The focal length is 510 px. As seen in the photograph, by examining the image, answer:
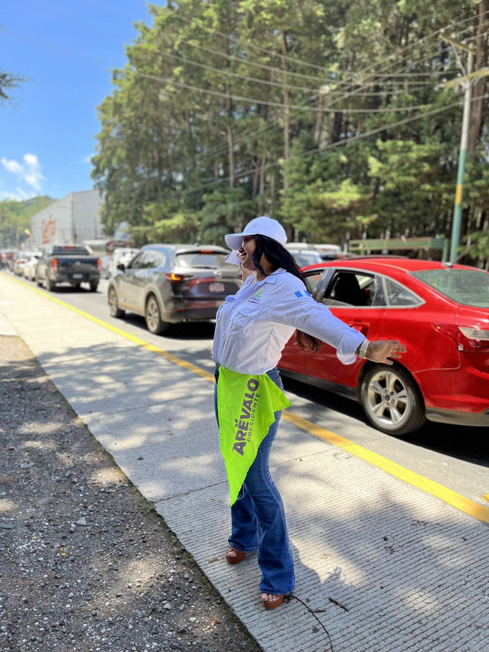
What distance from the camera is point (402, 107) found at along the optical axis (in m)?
24.0

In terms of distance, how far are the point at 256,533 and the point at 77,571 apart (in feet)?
3.11

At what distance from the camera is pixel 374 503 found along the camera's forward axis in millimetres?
3299

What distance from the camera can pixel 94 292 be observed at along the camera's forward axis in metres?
18.5

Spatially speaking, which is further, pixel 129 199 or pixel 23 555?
pixel 129 199

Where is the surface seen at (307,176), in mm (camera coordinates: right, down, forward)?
(3408, -8099, 27578)

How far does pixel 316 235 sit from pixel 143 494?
1016 inches

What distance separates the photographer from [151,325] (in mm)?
9469

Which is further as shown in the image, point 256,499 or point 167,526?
point 167,526

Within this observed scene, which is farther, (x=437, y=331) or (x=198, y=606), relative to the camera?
(x=437, y=331)

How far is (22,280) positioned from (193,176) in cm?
2150

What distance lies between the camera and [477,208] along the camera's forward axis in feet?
69.9

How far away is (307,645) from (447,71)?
89.3 feet

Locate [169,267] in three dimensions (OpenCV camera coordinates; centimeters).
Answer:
(-132, -103, 898)

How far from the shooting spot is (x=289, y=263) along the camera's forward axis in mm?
2297

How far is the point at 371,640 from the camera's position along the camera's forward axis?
7.14 feet

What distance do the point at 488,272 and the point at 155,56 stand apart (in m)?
41.2

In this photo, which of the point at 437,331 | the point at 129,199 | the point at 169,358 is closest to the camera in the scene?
the point at 437,331

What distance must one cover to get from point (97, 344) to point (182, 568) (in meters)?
5.99

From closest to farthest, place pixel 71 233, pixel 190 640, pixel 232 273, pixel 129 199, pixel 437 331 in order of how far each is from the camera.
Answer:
pixel 190 640 → pixel 437 331 → pixel 232 273 → pixel 129 199 → pixel 71 233

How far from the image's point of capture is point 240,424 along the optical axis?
222cm

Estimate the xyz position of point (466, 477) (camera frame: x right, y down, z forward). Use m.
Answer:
(1.66, 1.13, 3.81)

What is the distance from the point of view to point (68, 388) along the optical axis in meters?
5.76
